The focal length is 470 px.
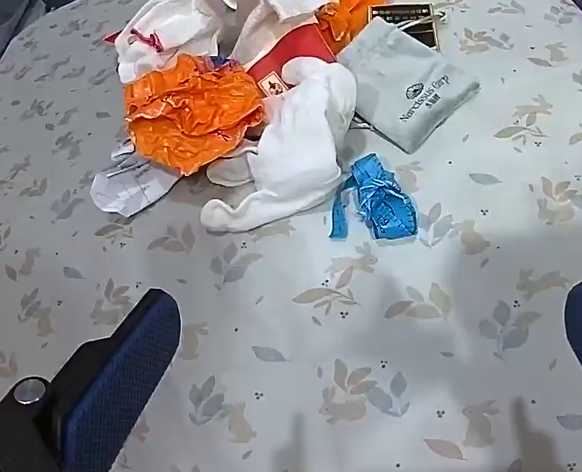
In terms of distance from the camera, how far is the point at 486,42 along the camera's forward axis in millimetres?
326

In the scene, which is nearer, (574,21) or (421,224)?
(421,224)

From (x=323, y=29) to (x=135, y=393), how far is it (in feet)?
1.063

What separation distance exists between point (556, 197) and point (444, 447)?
0.159m

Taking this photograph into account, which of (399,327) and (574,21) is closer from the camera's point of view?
(399,327)

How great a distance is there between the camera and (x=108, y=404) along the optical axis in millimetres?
85

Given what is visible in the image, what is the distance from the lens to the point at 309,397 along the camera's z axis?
236mm

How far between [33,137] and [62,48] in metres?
0.152

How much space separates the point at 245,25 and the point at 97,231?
181 mm

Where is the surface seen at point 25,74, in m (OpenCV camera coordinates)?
(-0.332, -0.176, 0.488)

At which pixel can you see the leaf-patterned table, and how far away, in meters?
(368, 420), 0.223 meters

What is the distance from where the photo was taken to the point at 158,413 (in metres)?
0.250

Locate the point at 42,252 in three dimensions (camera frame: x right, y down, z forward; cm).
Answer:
(-19.2, 2.0, 33.1)

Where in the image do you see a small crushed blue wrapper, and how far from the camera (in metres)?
[379,197], 0.270 metres

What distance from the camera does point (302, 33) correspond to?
0.301 meters

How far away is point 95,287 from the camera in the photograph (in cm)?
30.5

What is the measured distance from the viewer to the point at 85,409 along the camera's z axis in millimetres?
77

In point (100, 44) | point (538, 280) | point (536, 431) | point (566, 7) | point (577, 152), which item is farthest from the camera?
point (100, 44)

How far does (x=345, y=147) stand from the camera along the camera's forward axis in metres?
0.311
